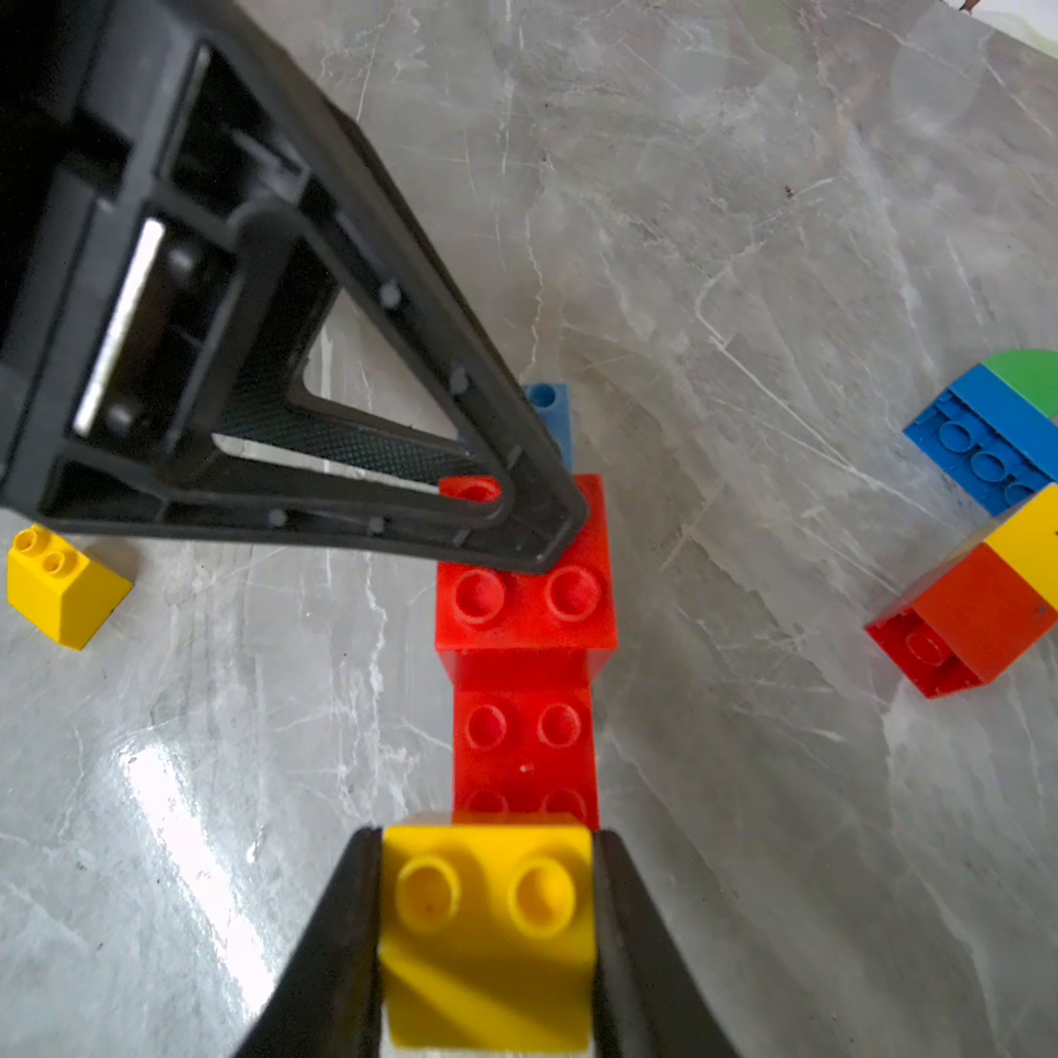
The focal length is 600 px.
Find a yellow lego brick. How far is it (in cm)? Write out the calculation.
Position in the image: (63, 589)
Endpoints: (33, 623), (79, 552)
Span in pixels = sqrt((79 - 33)^2 + (623 - 552)^2) = 85 px
Actual span ≈ 3.4 cm
Distance from the camera = focal length * actual span / span in pixels = 600 * 3.4 / 85 = 24.0 cm
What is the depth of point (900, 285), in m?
0.296
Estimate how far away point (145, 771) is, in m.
0.226
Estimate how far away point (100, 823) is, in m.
0.220
